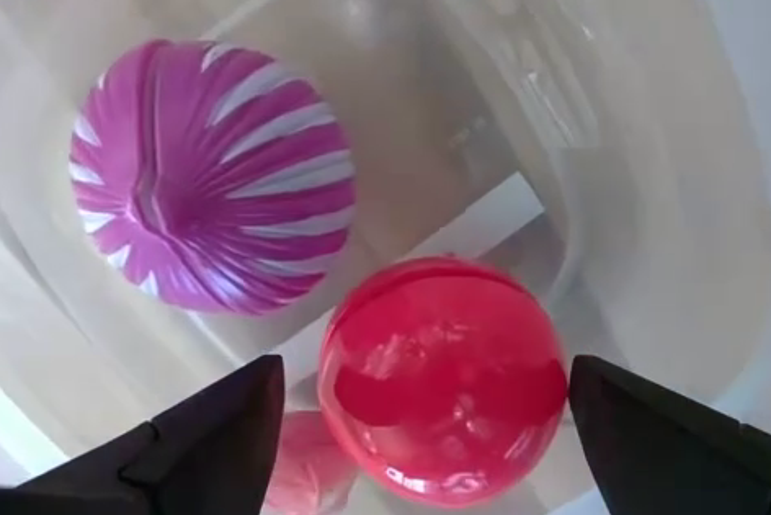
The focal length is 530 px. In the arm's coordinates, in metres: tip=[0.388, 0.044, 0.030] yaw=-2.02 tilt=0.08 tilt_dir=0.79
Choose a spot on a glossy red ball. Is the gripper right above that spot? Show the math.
Glossy red ball: at (445, 381)
Going straight down, the gripper lands at: (440, 383)
Gap right in the picture: about 0.001 m
Gap up in the picture: about 0.005 m
Picture right, in the arm's axes = (cos(yaw), sin(yaw)) = (cos(-2.02), sin(-2.02)) = (-0.434, -0.901)
Picture up, in the arm's axes = (-sin(yaw), cos(yaw)) = (0.901, -0.434)
Move = gap right * picture right + gap up * picture up = 0.001 * (-0.434, -0.901) + 0.005 * (0.901, -0.434) = (0.004, -0.003) m
Goal = tip + move = (0.388, 0.044) + (0.004, -0.003) = (0.392, 0.041) m
Length of the move = sqrt(0.004^2 + (-0.003)^2) = 0.005 m
Lined up (within 0.02 m)? 0.005 < 0.02, so yes
